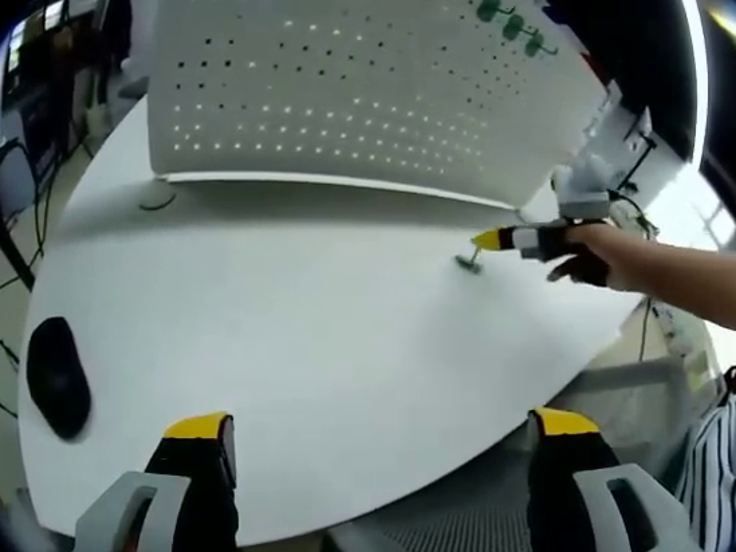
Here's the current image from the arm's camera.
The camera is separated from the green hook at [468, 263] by 14.7 inches.
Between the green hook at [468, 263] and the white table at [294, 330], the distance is 10.0 inches.
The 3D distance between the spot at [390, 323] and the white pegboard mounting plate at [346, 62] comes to 11.2 inches.
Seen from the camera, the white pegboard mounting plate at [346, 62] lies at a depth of 9.7 inches.
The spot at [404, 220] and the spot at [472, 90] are 8.5 inches apart.
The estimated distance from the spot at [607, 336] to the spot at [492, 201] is 15.2 inches.
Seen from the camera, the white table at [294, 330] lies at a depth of 9.3 inches.
